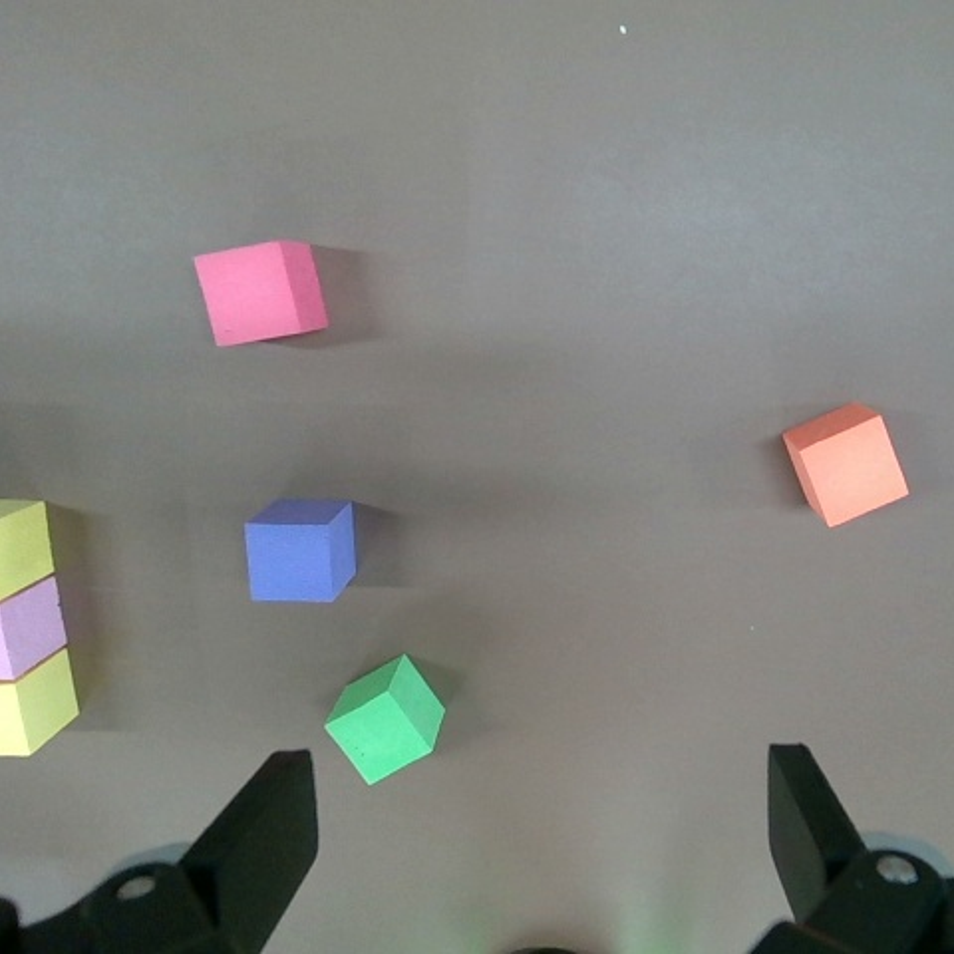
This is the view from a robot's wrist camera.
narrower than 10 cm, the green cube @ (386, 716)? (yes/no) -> yes
